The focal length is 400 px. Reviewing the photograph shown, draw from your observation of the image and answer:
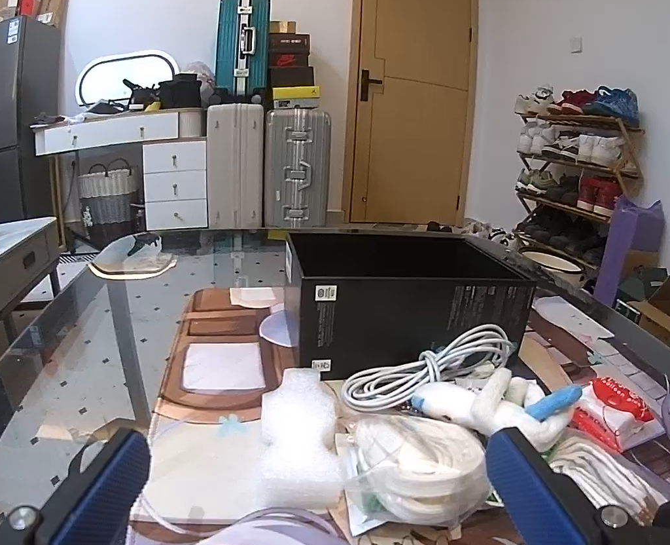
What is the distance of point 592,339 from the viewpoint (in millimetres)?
358

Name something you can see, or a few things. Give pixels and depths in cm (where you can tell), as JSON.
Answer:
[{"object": "open black box", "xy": [414, 304], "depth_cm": 26.1}, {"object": "grey cable coil", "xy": [427, 370]}, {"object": "bagged white rope", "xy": [421, 468]}]

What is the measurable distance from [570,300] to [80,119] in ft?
7.379

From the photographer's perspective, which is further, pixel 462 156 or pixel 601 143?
pixel 462 156

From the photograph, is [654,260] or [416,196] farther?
[416,196]

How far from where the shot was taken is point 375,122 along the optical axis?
2571 mm

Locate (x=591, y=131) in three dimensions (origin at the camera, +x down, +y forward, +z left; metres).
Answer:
(-0.668, 1.484, -1.165)

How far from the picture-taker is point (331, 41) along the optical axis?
7.598ft

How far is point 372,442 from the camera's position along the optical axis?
0.508 feet

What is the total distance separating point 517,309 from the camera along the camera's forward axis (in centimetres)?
28.1

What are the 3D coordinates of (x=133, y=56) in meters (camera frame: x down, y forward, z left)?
(-1.365, 1.989, 1.207)

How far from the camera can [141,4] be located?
75.72 inches

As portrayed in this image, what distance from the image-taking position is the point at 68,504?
0.059m

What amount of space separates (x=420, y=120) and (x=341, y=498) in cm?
278.8

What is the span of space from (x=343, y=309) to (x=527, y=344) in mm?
199

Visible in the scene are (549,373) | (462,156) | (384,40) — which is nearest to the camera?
(549,373)

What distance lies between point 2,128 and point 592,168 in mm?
2934

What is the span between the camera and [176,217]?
206.1 centimetres
